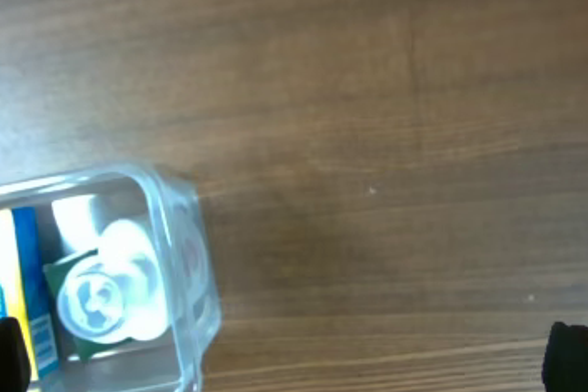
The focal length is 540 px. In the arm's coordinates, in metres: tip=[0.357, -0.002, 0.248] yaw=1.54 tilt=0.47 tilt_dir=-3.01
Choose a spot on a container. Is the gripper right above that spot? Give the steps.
Container: pixel (125, 389)
Spot straight below the gripper: (333, 214)
Error right in the image ≈ -0.140 m
Error up in the image ≈ -0.120 m
Image right, in the arm's axes = (cos(yaw), sin(yaw)) = (cos(1.54), sin(1.54)) = (0.031, 1.000)
Image up, in the arm's axes = (-sin(yaw), cos(yaw)) = (-1.000, 0.031)
Move = error right × image right + error up × image up = -0.140 × (0.031, 1.000) + (-0.120) × (-1.000, 0.031) = (0.116, -0.144) m
New position = tip + move = (0.357, -0.002) + (0.116, -0.144) = (0.473, -0.146) m
Distance to move = √(0.116² + (-0.144)²) = 0.185 m
Lined up (within 0.02 m)? 0.185 ≥ 0.02, so no
